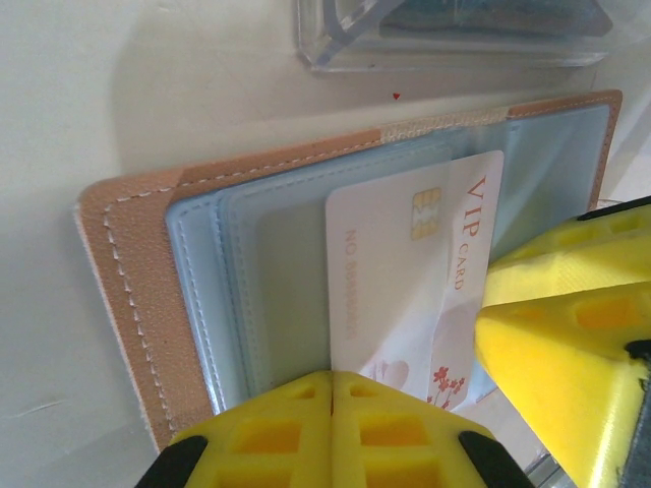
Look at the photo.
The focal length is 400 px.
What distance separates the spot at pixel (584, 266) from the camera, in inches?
4.1 in
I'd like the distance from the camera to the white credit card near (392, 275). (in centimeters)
9.1 cm
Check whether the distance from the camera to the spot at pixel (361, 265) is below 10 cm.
yes
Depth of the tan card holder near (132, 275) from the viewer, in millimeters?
66 mm
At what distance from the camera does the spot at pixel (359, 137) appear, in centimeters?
8.2 cm
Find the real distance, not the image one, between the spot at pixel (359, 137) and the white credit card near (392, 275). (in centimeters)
3.1 cm
